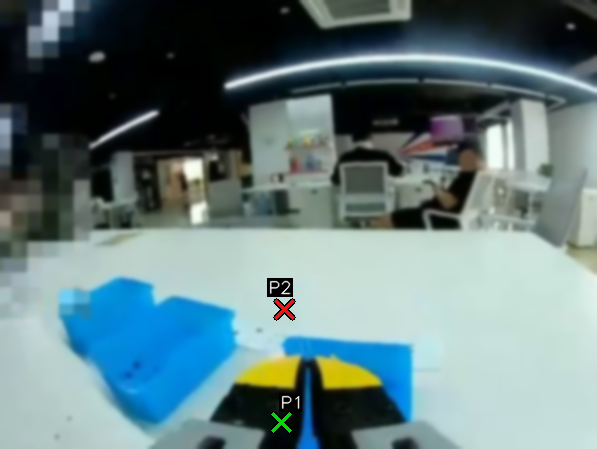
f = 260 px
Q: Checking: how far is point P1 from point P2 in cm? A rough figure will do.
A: 36
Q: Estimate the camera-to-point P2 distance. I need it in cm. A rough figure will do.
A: 41
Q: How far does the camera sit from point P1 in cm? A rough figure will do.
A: 6
